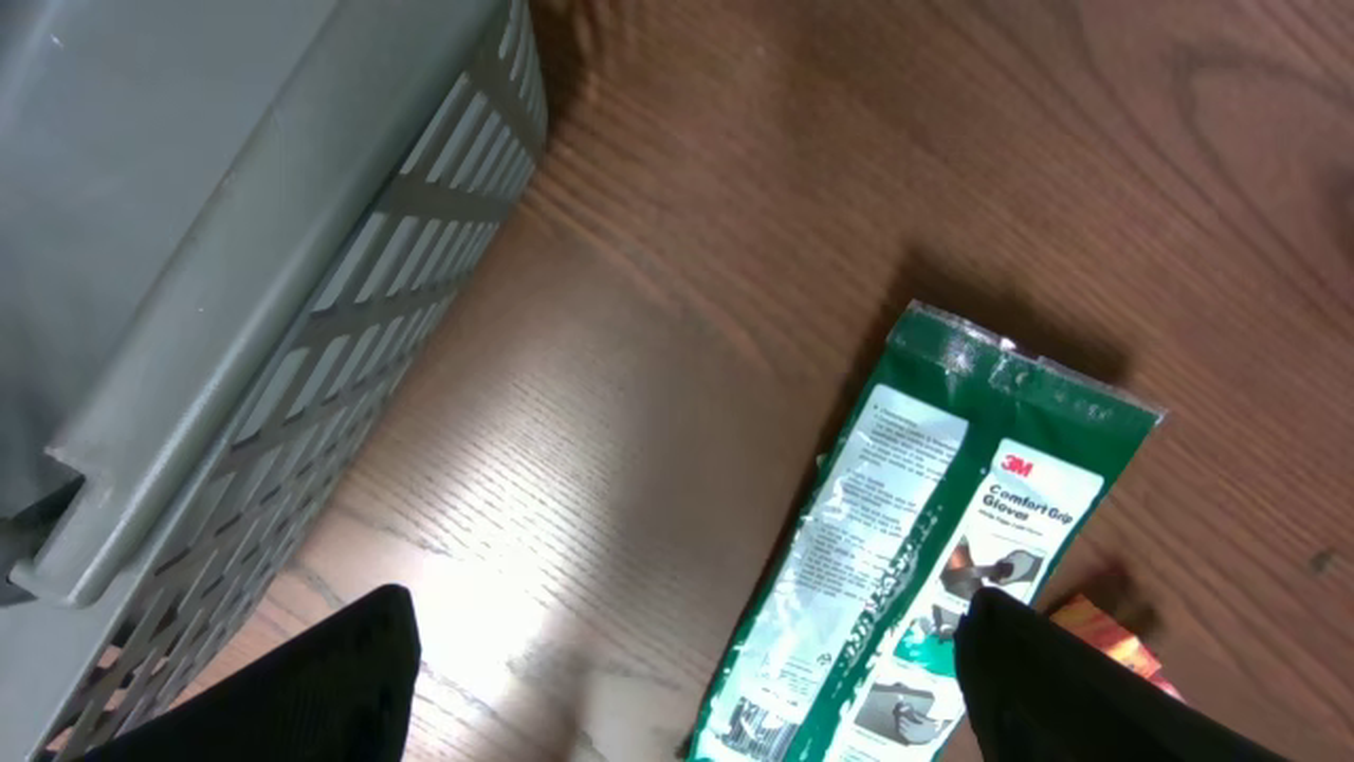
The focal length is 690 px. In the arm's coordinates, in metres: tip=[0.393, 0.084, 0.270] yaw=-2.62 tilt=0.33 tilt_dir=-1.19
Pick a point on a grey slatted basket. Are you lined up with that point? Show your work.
Grey slatted basket: pixel (81, 636)
Spot straight below the gripper: (656, 375)
Gap right in the picture ~ -0.137 m
Gap up in the picture ~ -0.036 m
Picture right, in the arm's axes = (cos(yaw), sin(yaw)) = (cos(-2.62), sin(-2.62)) = (-0.867, -0.498)
Picture up, in the arm's axes = (-sin(yaw), cos(yaw)) = (0.498, -0.867)
Move = gap right * picture right + gap up * picture up = -0.137 * (-0.867, -0.498) + (-0.036) * (0.498, -0.867) = (0.101, 0.099) m
New position = tip + move = (0.393, 0.084) + (0.101, 0.099) = (0.494, 0.183) m
Distance to move = sqrt(0.101**2 + 0.099**2) = 0.141 m
Lined up (within 0.02 m)? 0.141 >= 0.02, so no
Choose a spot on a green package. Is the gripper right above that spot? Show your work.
Green package: pixel (989, 441)
Spot straight below the gripper: (656, 375)
Gap right in the picture ~ 0.166 m
Gap up in the picture ~ -0.027 m
Picture right, in the arm's axes = (cos(yaw), sin(yaw)) = (cos(-2.62), sin(-2.62)) = (-0.867, -0.498)
Picture up, in the arm's axes = (-sin(yaw), cos(yaw)) = (0.498, -0.867)
Move = gap right * picture right + gap up * picture up = 0.166 * (-0.867, -0.498) + (-0.027) * (0.498, -0.867) = (-0.157, -0.059) m
New position = tip + move = (0.393, 0.084) + (-0.157, -0.059) = (0.236, 0.025) m
Distance to move = sqrt((-0.157)**2 + (-0.059)**2) = 0.168 m
Lined up (within 0.02 m)? 0.168 >= 0.02, so no
